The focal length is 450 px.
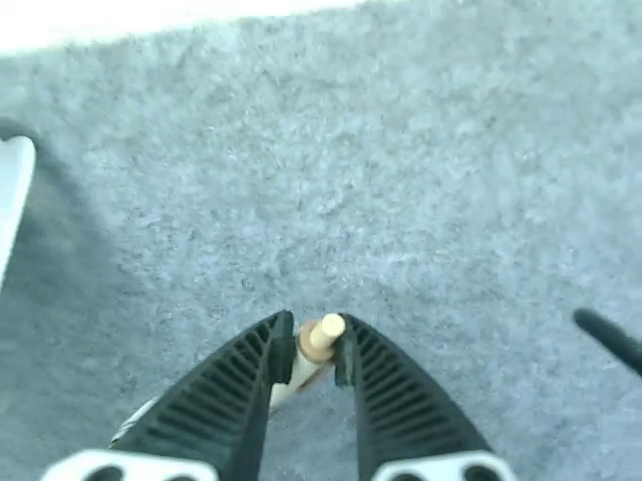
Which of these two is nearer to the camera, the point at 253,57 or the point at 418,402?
the point at 418,402

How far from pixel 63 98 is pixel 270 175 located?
3.38 inches

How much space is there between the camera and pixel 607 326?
0.190 meters

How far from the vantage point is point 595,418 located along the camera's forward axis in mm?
205

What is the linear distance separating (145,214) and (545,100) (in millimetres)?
163

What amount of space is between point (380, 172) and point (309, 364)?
0.085 meters

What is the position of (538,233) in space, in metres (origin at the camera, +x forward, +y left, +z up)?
(0.181, -0.082, 0.003)

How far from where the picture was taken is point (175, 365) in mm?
212

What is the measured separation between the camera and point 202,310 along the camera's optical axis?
20.2 cm

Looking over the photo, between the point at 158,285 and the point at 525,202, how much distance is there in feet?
0.516

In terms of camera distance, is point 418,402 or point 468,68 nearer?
point 418,402

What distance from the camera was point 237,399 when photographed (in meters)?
0.093

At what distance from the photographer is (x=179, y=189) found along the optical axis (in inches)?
7.32

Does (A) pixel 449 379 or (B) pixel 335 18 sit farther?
(A) pixel 449 379

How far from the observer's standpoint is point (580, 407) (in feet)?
0.667

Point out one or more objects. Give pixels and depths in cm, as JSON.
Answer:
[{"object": "beige pencil", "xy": [323, 334], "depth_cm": 11.9}]

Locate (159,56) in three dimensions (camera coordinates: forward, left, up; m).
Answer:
(0.170, 0.065, 0.069)

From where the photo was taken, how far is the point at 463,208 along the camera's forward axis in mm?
180
